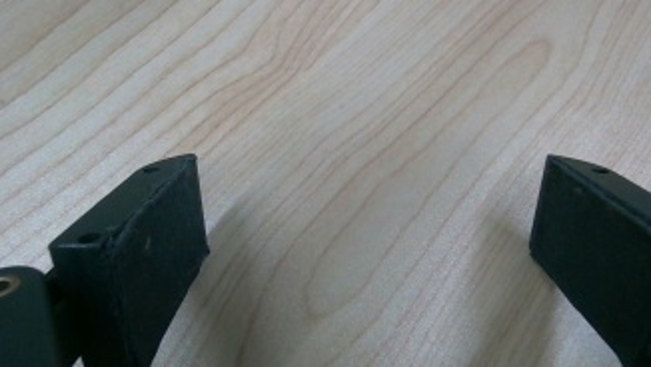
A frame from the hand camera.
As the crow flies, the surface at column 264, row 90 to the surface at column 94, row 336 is 0.077m.
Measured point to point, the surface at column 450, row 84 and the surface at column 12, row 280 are 0.109m apart.
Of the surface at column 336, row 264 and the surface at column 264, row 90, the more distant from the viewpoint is the surface at column 264, row 90.
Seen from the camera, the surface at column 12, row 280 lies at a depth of 0.065m.
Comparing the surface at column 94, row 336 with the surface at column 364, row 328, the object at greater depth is the surface at column 364, row 328.
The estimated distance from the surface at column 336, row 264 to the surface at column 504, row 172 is 0.050m.
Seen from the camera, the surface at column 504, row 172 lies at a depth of 0.111m.
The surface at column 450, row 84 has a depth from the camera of 0.123m.
